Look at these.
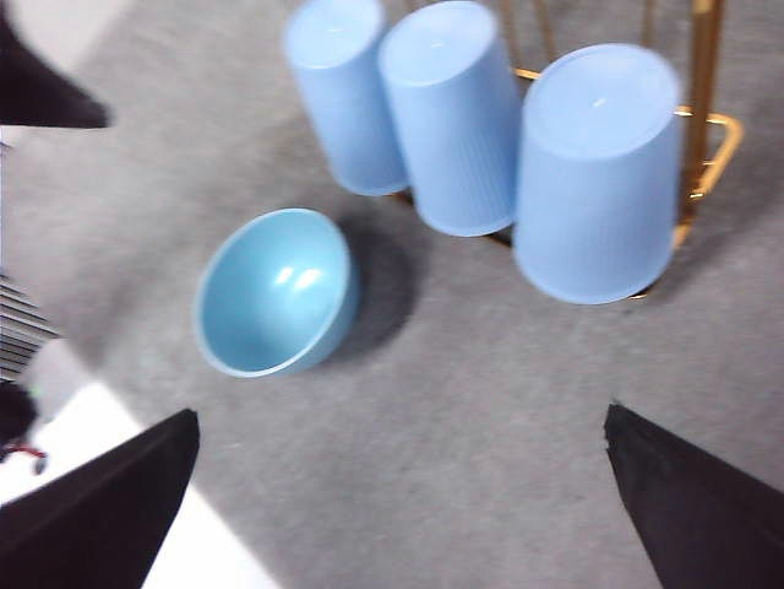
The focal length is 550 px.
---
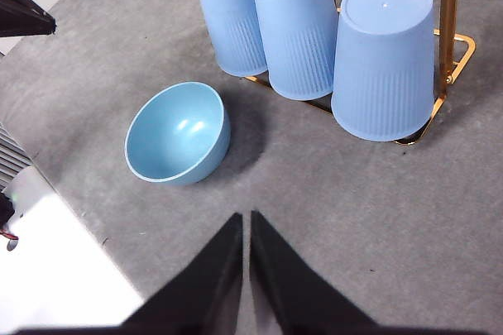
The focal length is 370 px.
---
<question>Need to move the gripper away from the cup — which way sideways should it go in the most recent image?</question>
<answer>Left.</answer>
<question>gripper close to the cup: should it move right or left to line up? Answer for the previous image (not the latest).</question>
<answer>Right.</answer>
